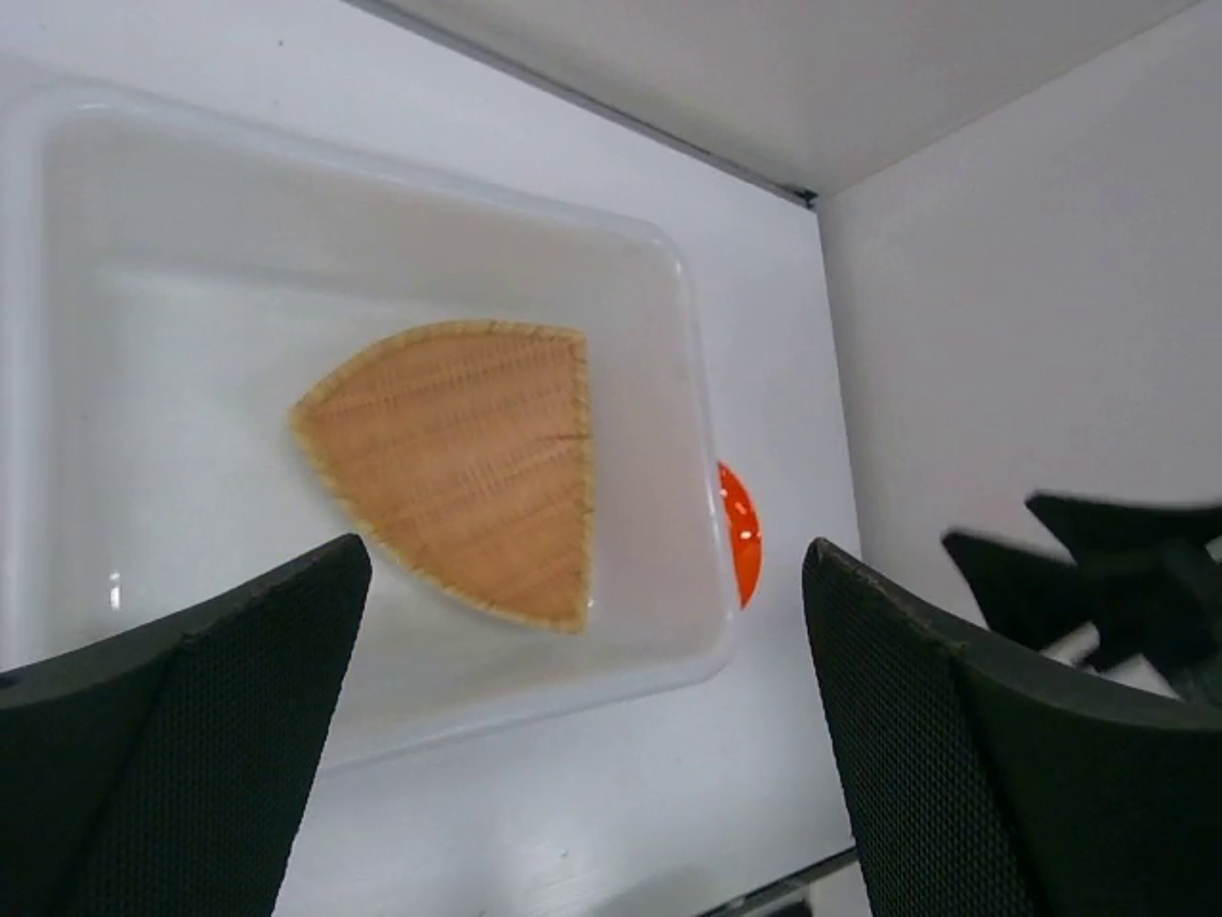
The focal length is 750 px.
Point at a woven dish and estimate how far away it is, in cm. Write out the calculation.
Location: (447, 434)
Opposite edges: (442, 323), (442, 587)
Apparent span = 587 - 323 = 264 px
Actual span: about 18.0 cm
Depth = focal length * actual span / apparent span = 750 * 18.0 / 264 = 51.1 cm
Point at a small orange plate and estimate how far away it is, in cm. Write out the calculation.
Location: (739, 507)
Opposite edges: (733, 474), (754, 588)
Apparent span = sqrt((754 - 733)^2 + (588 - 474)^2) = 116 px
Actual span: about 10.7 cm
Depth = focal length * actual span / apparent span = 750 * 10.7 / 116 = 69.2 cm
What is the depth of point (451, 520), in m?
0.497
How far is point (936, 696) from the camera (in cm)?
8.6
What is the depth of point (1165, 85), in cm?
65.2
